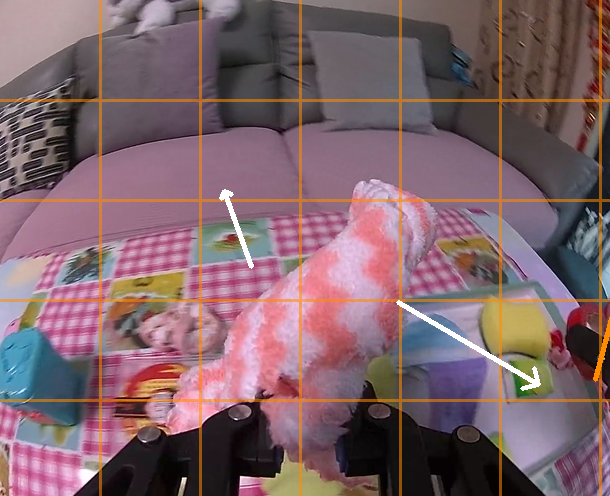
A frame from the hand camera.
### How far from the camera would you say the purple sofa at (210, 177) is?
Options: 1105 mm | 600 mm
600 mm

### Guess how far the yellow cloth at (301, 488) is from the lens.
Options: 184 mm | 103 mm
184 mm

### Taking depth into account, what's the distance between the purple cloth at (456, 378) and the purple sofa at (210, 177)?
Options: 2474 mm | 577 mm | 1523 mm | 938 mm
577 mm

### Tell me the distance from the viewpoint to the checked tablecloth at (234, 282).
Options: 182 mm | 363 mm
363 mm

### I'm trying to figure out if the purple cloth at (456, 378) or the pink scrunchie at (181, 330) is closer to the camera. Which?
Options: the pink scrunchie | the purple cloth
the purple cloth

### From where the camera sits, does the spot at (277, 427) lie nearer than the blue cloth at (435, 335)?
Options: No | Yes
Yes

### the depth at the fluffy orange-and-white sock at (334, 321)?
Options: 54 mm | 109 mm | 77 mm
77 mm

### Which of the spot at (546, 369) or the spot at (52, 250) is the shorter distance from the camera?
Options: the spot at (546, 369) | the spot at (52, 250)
the spot at (546, 369)

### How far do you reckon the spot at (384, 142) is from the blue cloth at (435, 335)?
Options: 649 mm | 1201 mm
649 mm

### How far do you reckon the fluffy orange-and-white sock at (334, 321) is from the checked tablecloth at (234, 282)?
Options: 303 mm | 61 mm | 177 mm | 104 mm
303 mm

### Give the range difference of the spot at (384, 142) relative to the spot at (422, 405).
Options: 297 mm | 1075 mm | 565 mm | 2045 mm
565 mm

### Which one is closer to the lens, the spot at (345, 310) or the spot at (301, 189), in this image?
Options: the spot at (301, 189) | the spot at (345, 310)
the spot at (345, 310)

